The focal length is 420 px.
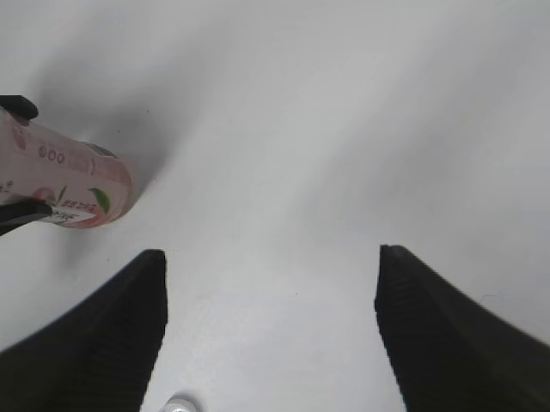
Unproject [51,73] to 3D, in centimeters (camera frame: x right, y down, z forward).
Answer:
(-18.9, -9.9, 35.8)

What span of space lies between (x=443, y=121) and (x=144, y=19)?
250mm

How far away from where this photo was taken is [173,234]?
12.68 inches

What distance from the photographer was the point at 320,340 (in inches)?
11.59

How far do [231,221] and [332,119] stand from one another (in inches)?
4.23

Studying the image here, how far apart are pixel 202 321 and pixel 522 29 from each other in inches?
12.27

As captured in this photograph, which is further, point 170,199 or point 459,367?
point 170,199

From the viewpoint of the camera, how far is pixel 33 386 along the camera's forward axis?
0.061 metres

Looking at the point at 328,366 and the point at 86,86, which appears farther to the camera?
the point at 86,86

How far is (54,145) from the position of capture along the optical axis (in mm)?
247

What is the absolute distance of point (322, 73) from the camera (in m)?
0.322

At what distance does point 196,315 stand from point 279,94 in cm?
17.7

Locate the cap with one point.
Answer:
(179,405)

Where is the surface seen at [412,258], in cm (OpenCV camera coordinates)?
(3.4, 1.7, 10.8)

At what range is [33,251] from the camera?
33.7cm

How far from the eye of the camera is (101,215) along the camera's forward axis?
30.1 centimetres

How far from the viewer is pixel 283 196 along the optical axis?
31.3 centimetres
